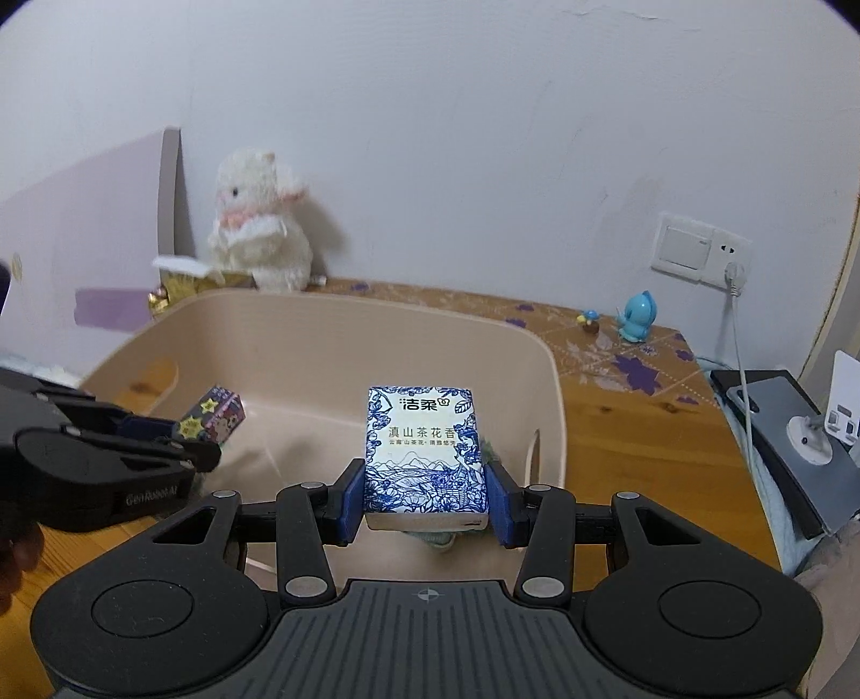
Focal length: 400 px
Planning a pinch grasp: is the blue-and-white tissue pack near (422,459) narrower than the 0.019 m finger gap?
no
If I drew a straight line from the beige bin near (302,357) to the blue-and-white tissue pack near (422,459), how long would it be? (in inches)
8.8 in
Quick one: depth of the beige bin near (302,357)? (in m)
0.330 m
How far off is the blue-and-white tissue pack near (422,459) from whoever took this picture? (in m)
0.139 m
